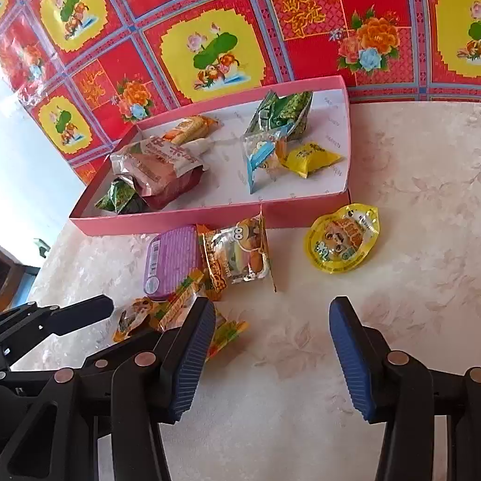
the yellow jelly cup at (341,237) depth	16.3 centimetres
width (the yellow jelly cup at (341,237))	4.7 centimetres
